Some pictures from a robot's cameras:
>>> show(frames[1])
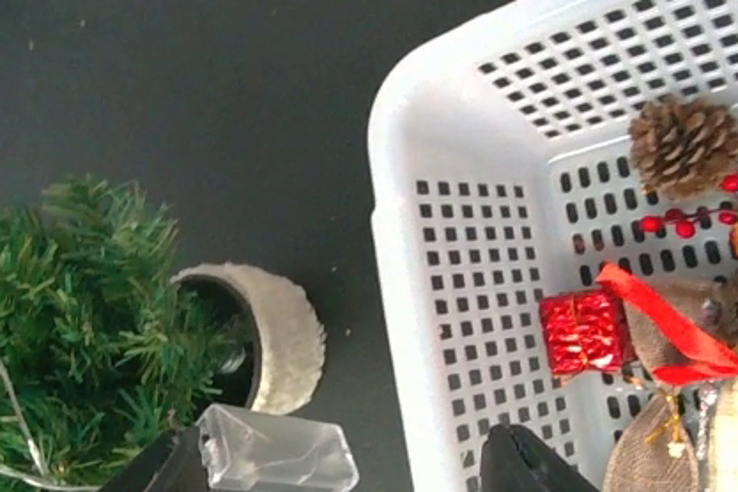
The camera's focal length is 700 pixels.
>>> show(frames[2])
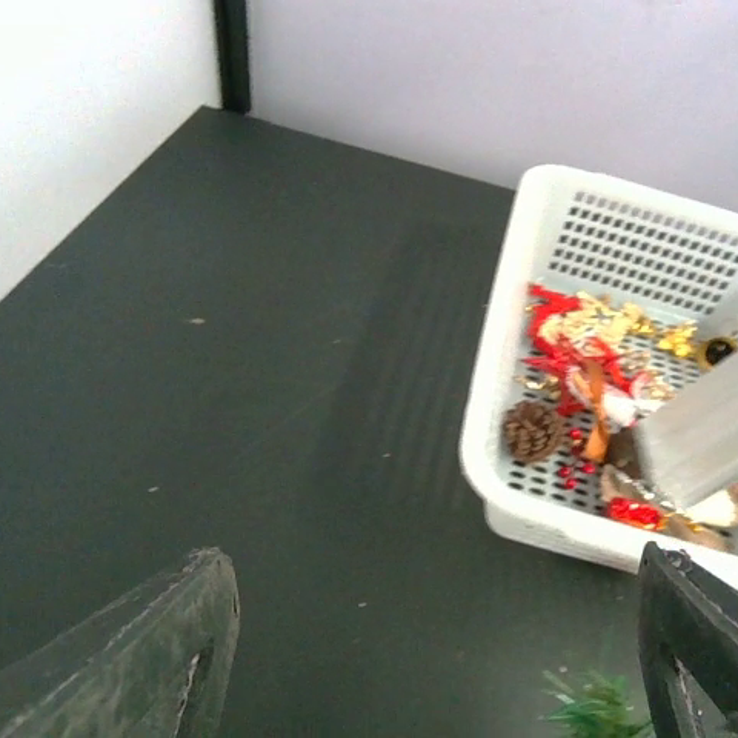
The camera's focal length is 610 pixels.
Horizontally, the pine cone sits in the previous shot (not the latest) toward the right.
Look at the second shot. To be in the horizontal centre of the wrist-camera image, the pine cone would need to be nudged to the left.
